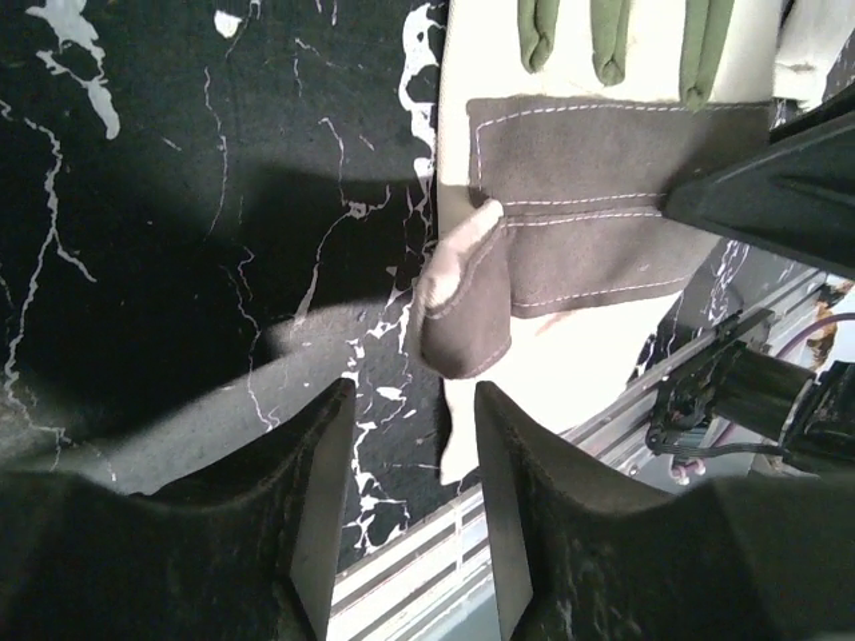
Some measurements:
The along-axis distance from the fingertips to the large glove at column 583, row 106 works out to 0.095m.
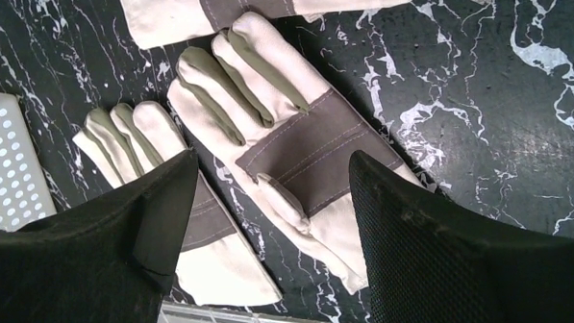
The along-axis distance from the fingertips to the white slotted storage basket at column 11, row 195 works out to 0.129m.
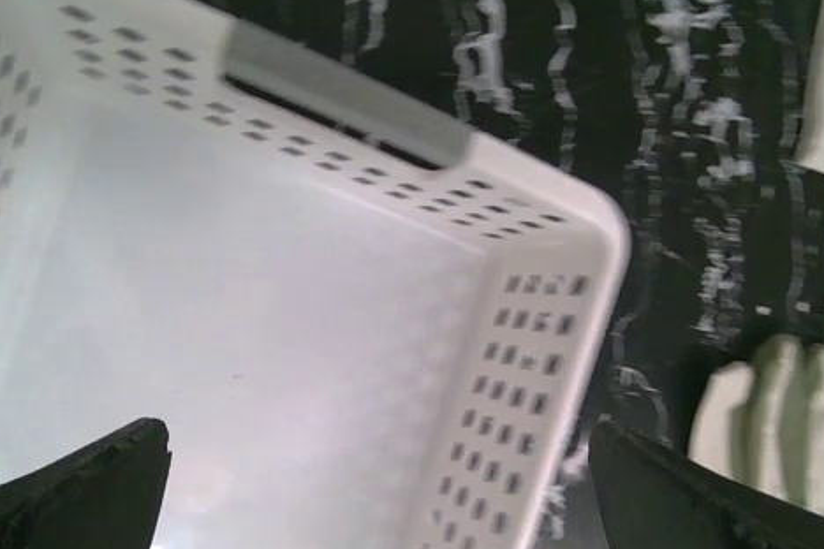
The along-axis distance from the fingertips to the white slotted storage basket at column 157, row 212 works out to 0.131m.
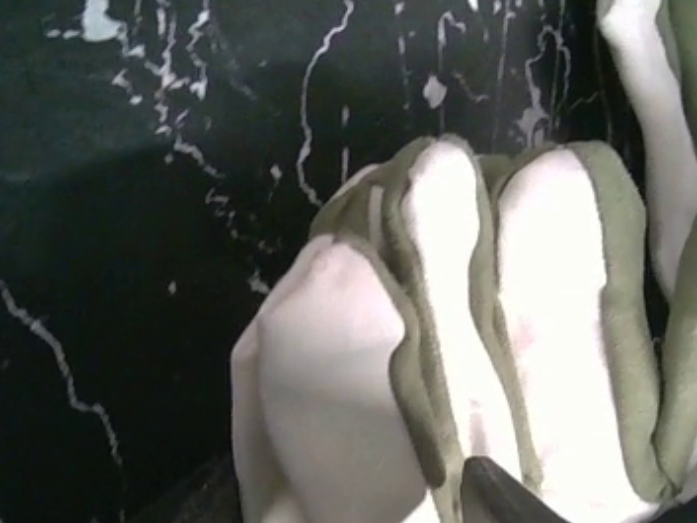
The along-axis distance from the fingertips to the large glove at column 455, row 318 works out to 0.018m.
